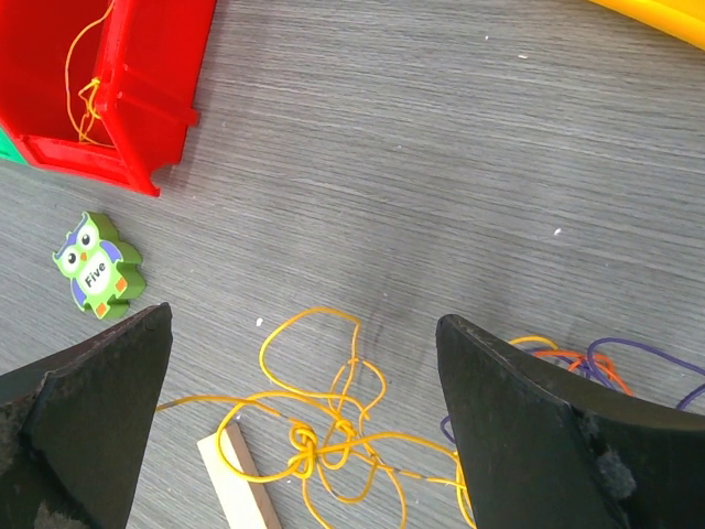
| proximity winner point (55, 403) vs point (240, 53) | Point (55, 403) |
| proximity winner point (563, 494) vs point (42, 220) | Point (563, 494) |
| line length point (478, 292) to point (55, 403) | 0.21 m |
